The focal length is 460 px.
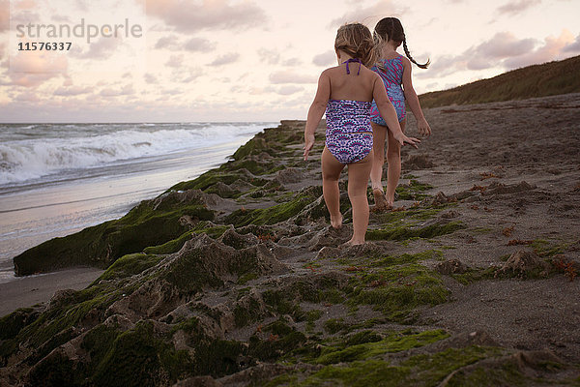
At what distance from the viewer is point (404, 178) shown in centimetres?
771

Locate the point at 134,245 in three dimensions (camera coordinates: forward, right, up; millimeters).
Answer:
(6562, -2229, -743)

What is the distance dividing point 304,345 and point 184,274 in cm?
125

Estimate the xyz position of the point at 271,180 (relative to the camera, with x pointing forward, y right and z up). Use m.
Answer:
(9.14, -0.38, 0.26)

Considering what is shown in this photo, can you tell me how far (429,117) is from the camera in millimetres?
26719

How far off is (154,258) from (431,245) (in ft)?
9.28

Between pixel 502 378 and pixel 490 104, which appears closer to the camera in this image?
pixel 502 378

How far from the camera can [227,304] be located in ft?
9.34

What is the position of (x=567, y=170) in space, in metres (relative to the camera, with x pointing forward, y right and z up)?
(6.70, 4.08, 0.33)

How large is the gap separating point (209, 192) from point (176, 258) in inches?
197

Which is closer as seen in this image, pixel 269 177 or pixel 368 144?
pixel 368 144

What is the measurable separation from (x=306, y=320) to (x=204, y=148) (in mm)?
27448

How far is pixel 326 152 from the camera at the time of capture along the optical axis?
4324mm

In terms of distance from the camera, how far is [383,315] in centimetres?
266

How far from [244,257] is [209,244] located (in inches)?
11.2

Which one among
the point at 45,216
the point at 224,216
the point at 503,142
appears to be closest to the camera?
the point at 224,216

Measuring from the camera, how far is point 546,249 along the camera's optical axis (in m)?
3.28

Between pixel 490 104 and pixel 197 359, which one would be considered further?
pixel 490 104

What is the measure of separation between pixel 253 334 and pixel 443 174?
5930mm

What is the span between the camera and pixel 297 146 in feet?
57.9

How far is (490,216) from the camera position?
445cm

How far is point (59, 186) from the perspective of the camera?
1411 centimetres

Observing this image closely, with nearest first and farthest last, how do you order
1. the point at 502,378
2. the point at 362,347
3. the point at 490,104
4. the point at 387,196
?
the point at 502,378, the point at 362,347, the point at 387,196, the point at 490,104
